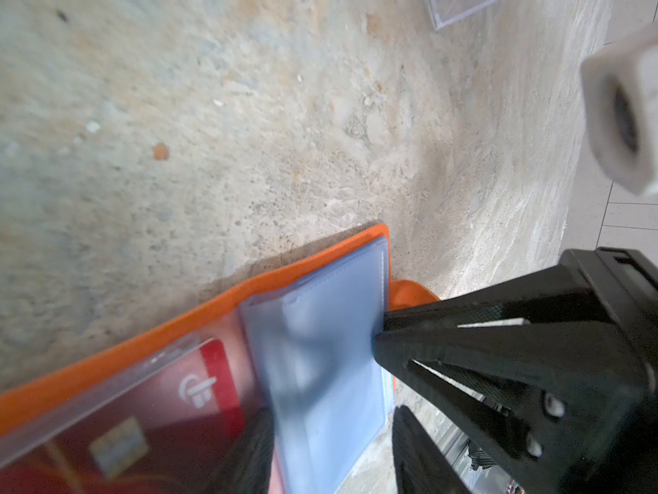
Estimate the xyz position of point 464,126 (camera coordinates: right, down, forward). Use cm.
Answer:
(8.3, -6.8, 17.0)

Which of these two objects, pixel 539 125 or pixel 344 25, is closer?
pixel 344 25

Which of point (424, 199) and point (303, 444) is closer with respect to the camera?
point (303, 444)

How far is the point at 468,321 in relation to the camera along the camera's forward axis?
11.3 cm

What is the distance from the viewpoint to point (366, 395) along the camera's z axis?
0.413 feet

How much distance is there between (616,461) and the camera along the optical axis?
7.6cm

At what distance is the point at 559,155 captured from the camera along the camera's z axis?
36.3 centimetres

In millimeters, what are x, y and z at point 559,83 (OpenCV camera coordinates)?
(246, -161, 300)

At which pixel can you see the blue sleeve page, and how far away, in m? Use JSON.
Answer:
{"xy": [327, 376], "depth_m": 0.104}

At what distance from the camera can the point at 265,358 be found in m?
0.09

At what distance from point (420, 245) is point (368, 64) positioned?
0.09m

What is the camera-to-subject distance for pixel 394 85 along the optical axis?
12.1 centimetres

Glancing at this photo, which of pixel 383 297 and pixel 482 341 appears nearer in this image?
pixel 482 341

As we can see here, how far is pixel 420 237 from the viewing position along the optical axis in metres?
0.16

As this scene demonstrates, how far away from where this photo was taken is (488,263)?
0.24m

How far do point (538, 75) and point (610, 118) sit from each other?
0.771 feet

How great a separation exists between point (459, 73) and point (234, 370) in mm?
176

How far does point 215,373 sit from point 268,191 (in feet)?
0.17
